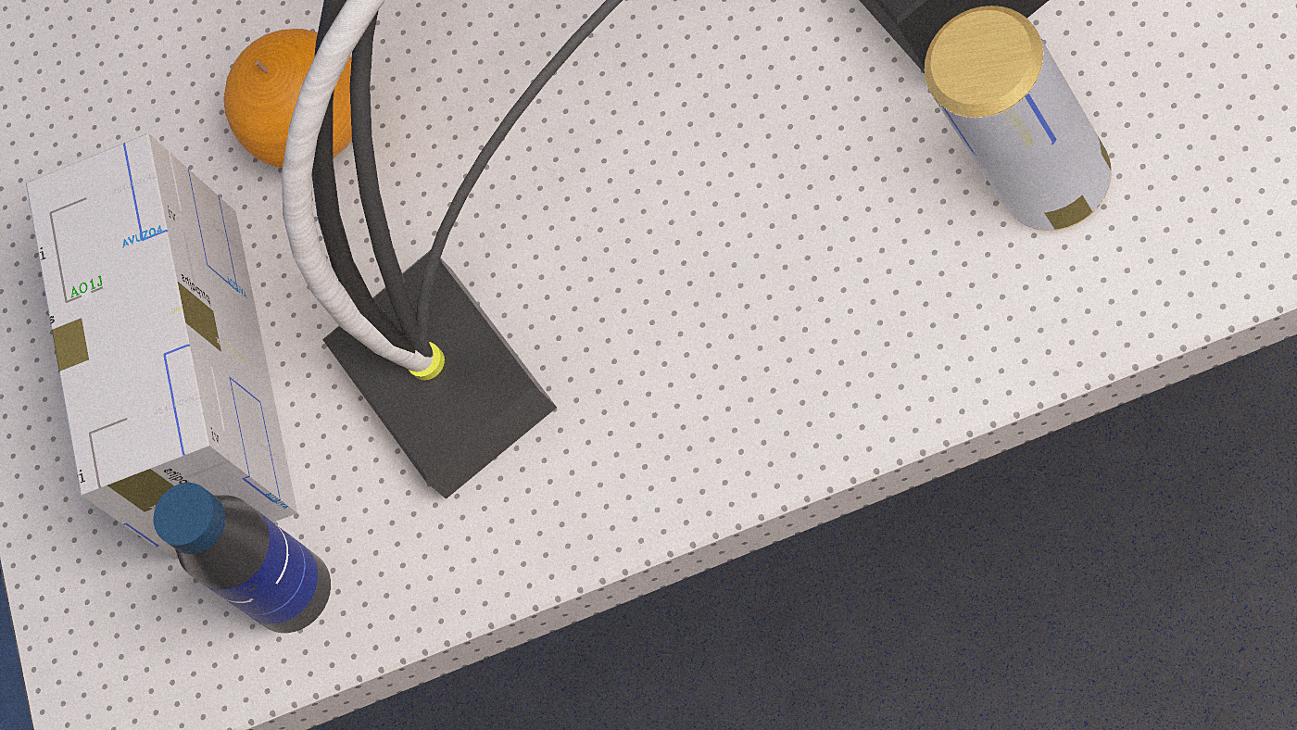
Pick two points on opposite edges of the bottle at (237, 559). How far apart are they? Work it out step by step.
Real size ≈ 4.1 cm
Edges: (214, 591), (267, 519)
Size in the image = sqrt((267 - 214)^2 + (591 - 519)^2) = 89 px
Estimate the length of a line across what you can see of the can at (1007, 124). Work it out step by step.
Real size ≈ 5.2 cm
Edges: (967, 149), (1069, 88)
Size in the image = sqrt((1069 - 967)^2 + (149 - 88)^2) = 119 px
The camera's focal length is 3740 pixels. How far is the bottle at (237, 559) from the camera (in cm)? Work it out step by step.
Distance = focal length * real size / size in the image = 3740 * 4.1 / 89 = 172.3 cm
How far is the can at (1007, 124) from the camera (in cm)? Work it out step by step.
Distance = focal length * real size / size in the image = 3740 * 5.2 / 119 = 163.4 cm
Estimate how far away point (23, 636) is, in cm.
183.7
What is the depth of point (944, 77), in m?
1.617
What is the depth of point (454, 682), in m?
2.639
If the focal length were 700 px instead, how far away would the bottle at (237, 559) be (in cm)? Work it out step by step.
Distance = focal length * real size / size in the image = 700 * 4.1 / 89 = 32.2 cm
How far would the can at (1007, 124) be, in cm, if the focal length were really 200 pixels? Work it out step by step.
Distance = focal length * real size / size in the image = 200 * 5.2 / 119 = 8.7 cm
